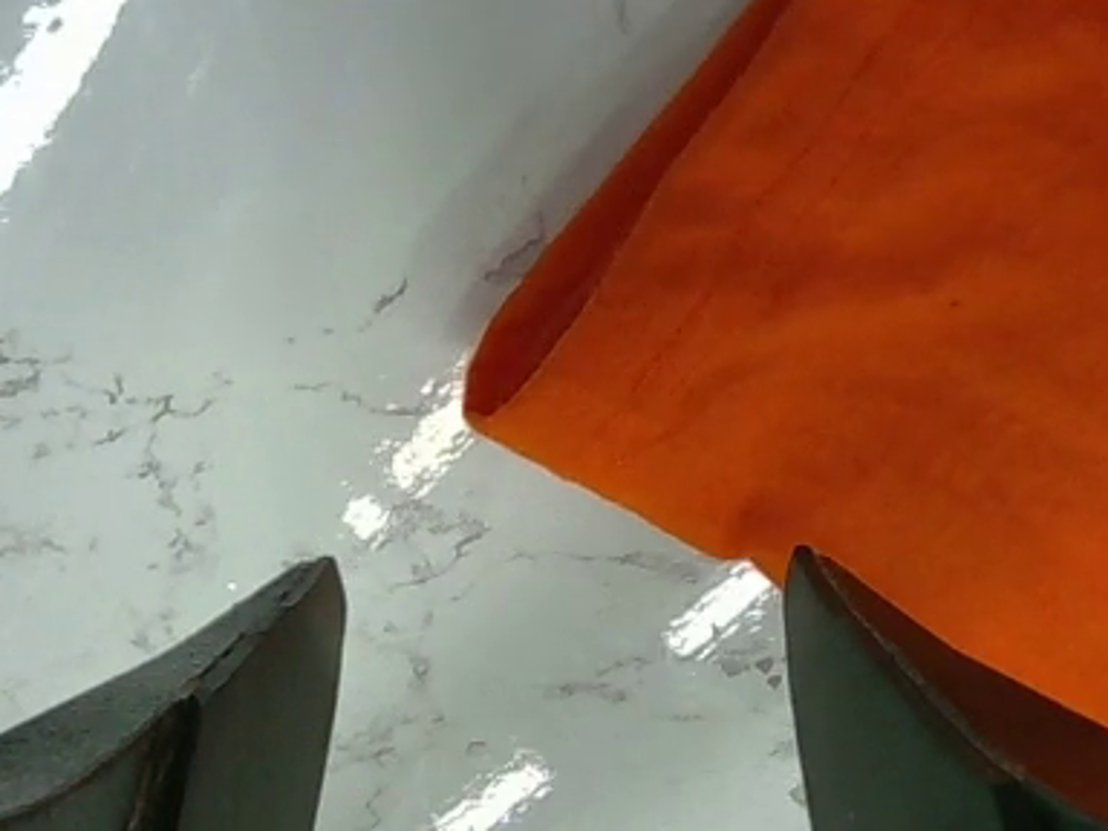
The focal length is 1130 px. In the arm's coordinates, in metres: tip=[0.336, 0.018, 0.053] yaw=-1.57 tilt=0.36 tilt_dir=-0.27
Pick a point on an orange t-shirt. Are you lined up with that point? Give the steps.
Orange t-shirt: pixel (1031, 281)
Where the gripper would land: (537, 453)
Error right in the picture ≈ 0.080 m
Error up in the picture ≈ 0.024 m
Picture right, in the arm's axes = (cos(yaw), sin(yaw)) = (cos(-1.57), sin(-1.57)) = (0.001, -1.000)
Picture up, in the arm's axes = (-sin(yaw), cos(yaw)) = (1.000, 0.001)
Move = error right × picture right + error up × picture up = 0.080 × (0.001, -1.000) + 0.024 × (1.000, 0.001) = (0.024, -0.080) m
Target = tip + move = (0.336, 0.018) + (0.024, -0.080) = (0.360, -0.062) m
Distance to move = √(0.024² + (-0.080)²) = 0.084 m
Lined up (within 0.02 m)? 0.084 ≥ 0.02, so no
